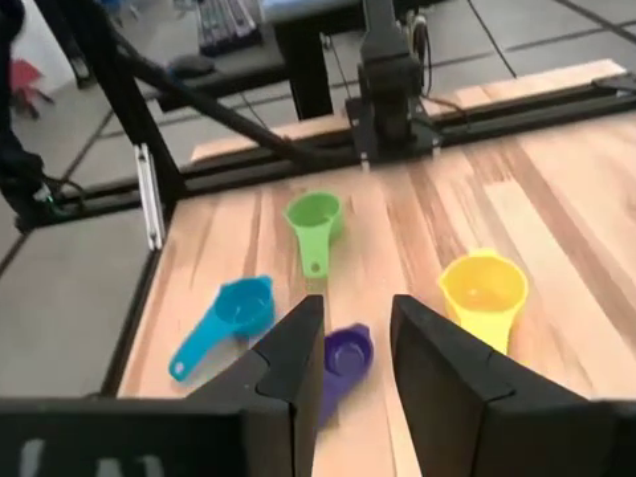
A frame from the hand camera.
depth at point column 135, row 383: 45.7 centimeters.
point column 7, row 322 vs point column 289, row 282 farther: Point column 7, row 322.
estimated depth of point column 415, row 167: 64.6 centimeters.
point column 29, row 306 distance from viewpoint: 201.2 centimeters.
